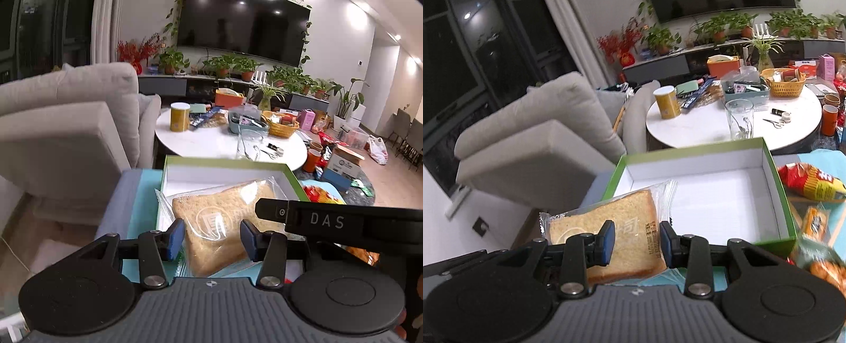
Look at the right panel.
Checking: how far is the empty green box near (721, 199) from my camera right now?
A) 176 millimeters B) 346 millimeters
Answer: B
Of the small orange packet near (815, 222) and pixel (520, 41), which sits deeper in the scene?
A) the small orange packet near (815, 222) B) pixel (520, 41)
Answer: B
distance camera pixel (654, 73)
A) 2093 millimeters B) 6338 millimeters C) 3642 millimeters D) 11027 millimeters
Answer: A
For this image, is the camera closer to pixel (511, 84) or not, when compared with pixel (451, 162)?
A) Yes B) No
Answer: B
Pixel (631, 210) closer than pixel (804, 121)?
A) Yes B) No
Answer: A
